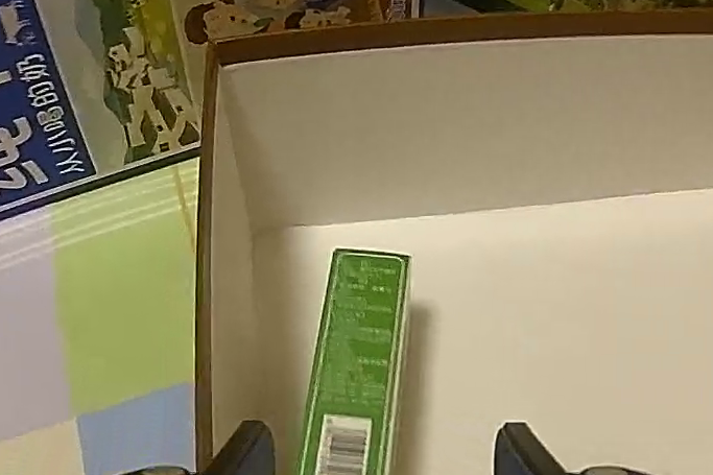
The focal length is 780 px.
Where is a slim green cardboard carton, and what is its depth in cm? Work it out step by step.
Position in the image: (355, 411)
Endpoints: (304, 411), (395, 420)
Apparent size = sqrt((395 - 304)^2 + (420 - 411)^2) = 91 px
Real size ≈ 3.1 cm
Depth = focal length * real size / apparent size = 780 * 3.1 / 91 = 26.6 cm
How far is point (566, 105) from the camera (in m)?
0.332
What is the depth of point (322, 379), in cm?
26.5
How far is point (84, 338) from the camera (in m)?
0.340
